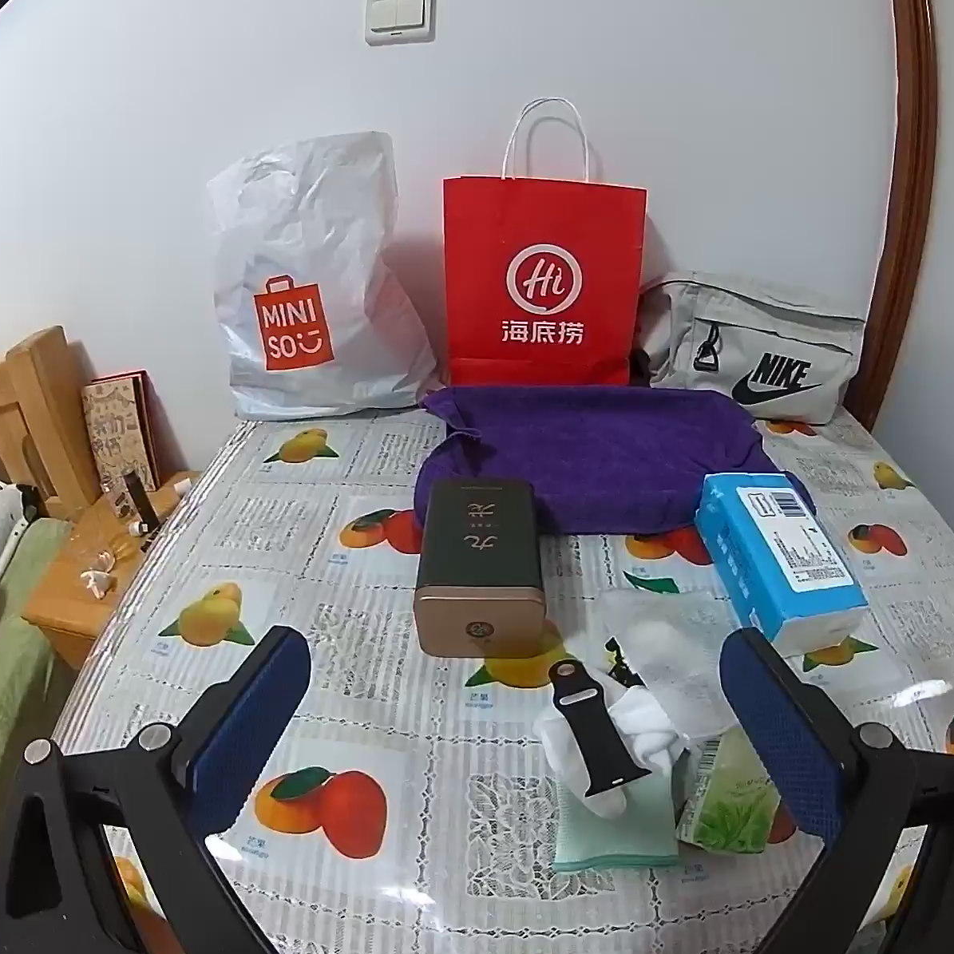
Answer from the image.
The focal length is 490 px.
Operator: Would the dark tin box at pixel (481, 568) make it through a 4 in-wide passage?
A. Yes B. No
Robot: A
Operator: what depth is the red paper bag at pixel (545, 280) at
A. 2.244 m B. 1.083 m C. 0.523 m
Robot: C
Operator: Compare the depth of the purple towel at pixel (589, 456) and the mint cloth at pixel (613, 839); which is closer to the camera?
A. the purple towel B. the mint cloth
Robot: B
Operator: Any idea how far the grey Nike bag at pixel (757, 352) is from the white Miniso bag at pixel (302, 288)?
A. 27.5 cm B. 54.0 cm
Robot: B
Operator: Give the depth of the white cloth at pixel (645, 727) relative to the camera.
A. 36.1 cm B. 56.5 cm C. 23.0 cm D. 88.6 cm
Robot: C
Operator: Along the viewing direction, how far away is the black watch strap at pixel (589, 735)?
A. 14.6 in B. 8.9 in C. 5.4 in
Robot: B
